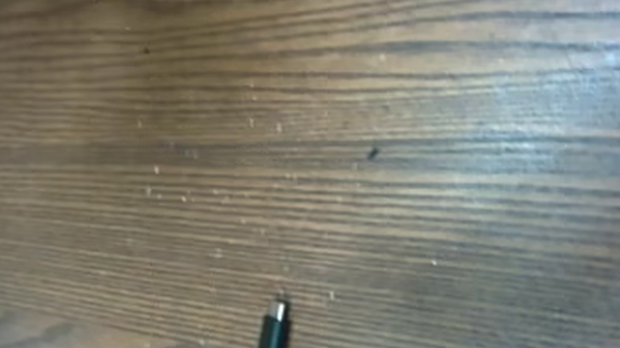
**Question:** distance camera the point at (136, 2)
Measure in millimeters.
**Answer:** Estimated at 271 mm.

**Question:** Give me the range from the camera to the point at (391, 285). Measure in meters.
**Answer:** Roughly 0.225 m.

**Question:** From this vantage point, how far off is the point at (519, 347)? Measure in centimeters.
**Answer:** Roughly 20.7 cm from the viewpoint.

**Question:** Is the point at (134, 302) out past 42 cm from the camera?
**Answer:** No.

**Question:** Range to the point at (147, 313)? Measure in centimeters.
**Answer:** Depth: 27.5 cm.

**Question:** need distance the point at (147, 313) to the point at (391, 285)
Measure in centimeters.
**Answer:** About 12.1 cm apart.

